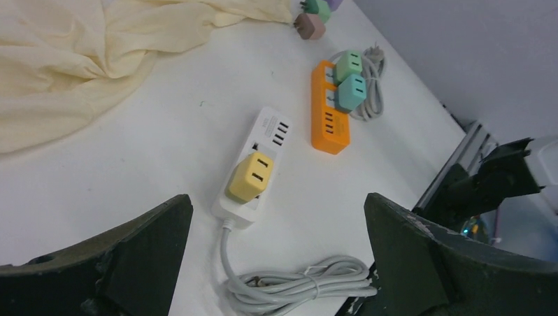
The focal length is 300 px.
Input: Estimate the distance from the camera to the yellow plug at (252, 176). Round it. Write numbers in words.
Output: twenty-nine centimetres
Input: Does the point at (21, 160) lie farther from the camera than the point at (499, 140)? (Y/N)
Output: N
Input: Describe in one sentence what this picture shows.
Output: Dark gripper jaws frame a white table holding a white power strip with a yellow block on it, an orange strip with green and teal blocks, coiled cables and a pale cloth.
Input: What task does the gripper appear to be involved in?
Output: It appears to be handling small coloured cube-like plugs on or around power strips.
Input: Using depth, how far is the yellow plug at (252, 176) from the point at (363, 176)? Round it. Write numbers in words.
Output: twenty-four centimetres
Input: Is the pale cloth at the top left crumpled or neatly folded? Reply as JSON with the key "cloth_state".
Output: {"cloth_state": "crumpled"}
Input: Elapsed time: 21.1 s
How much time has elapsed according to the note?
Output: 21.1 seconds
